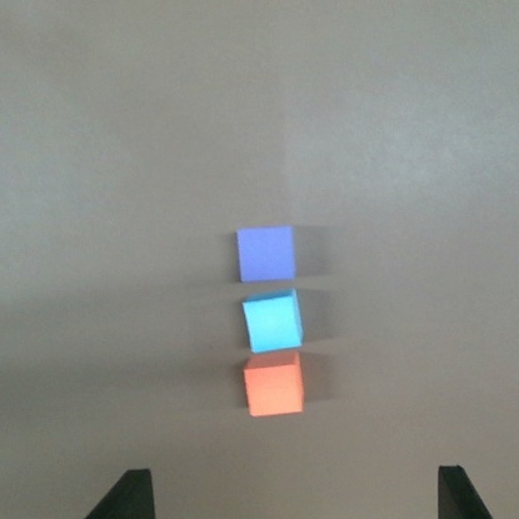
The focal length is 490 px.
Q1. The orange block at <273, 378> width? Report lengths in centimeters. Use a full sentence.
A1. Side to side, the width of the orange block at <273, 378> is about 6.7 cm.

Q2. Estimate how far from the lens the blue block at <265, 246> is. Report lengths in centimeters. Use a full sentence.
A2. In this image, the depth of the blue block at <265, 246> is roughly 55.1 cm.

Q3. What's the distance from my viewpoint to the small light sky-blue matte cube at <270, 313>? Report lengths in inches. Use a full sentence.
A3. The z-distance from the camera to the small light sky-blue matte cube at <270, 313> is 22.8 in.

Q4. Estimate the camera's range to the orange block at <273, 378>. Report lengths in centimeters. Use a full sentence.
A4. The depth of the orange block at <273, 378> is 58.3 cm.

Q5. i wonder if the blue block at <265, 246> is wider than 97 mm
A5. No

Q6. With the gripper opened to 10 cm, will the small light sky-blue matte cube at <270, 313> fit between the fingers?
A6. Yes

